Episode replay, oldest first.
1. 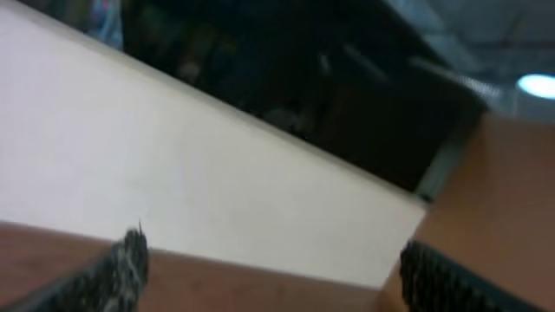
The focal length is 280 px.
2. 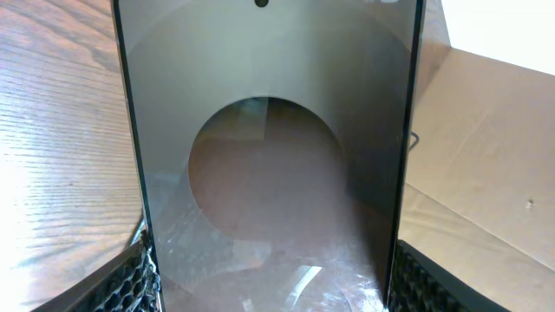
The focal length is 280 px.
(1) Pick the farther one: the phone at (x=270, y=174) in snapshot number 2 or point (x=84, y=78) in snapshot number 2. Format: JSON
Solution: {"value": "point (x=84, y=78) in snapshot number 2"}
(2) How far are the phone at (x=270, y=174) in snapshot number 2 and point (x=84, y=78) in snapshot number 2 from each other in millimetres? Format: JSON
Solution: {"value_mm": 205}
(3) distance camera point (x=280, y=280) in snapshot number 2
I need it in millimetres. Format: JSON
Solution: {"value_mm": 96}
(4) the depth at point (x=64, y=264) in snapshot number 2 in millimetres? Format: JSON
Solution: {"value_mm": 286}
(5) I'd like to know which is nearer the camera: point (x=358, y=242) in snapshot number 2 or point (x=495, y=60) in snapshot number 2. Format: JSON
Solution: {"value": "point (x=358, y=242) in snapshot number 2"}
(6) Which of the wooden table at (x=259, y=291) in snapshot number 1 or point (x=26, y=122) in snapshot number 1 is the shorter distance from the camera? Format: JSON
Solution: {"value": "point (x=26, y=122) in snapshot number 1"}
